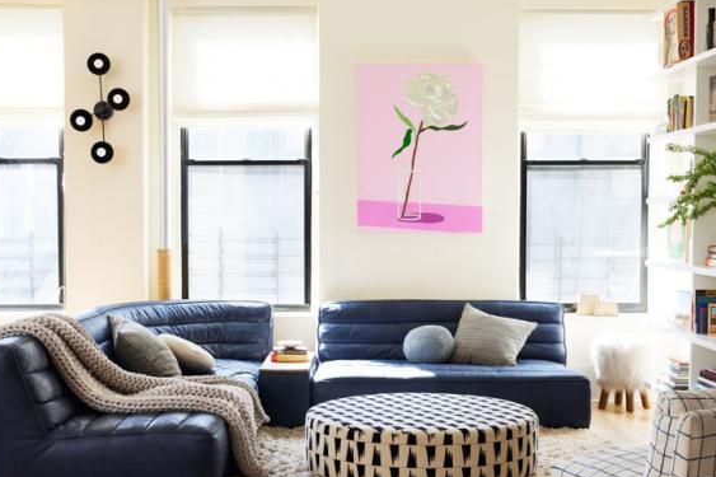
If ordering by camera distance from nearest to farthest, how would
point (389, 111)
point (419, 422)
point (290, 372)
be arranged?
1. point (419, 422)
2. point (290, 372)
3. point (389, 111)

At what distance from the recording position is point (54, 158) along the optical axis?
7356 millimetres

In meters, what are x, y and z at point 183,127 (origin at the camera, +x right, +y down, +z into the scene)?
(-1.32, -0.84, 7.38)

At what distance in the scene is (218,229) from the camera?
741cm

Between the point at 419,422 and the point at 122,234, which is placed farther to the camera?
the point at 122,234

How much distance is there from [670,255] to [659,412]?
3401mm

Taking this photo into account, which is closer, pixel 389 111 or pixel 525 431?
pixel 525 431

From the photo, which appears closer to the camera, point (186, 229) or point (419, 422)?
point (419, 422)

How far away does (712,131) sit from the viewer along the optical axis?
18.8 ft

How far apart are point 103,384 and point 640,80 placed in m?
4.59

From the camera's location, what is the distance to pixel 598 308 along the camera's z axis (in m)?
7.14

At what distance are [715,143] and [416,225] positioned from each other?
2.22 metres

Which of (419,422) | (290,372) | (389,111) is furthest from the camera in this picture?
(389,111)

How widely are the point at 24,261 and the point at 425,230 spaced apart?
305 cm

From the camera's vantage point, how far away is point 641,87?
7374 millimetres

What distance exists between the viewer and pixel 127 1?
276 inches

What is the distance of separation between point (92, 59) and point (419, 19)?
2.37 metres

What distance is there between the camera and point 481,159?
717 cm

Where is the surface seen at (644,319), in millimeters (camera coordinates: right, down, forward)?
(2171, 618, 7338)

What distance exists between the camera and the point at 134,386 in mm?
5081

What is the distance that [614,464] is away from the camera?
11.9 feet

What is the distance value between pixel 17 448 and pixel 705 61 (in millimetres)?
4298

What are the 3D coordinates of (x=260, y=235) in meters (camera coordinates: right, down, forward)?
(-0.75, -0.02, 7.40)
